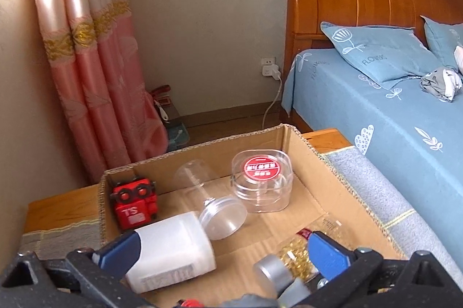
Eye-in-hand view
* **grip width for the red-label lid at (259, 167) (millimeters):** 45
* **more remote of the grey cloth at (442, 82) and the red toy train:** grey cloth
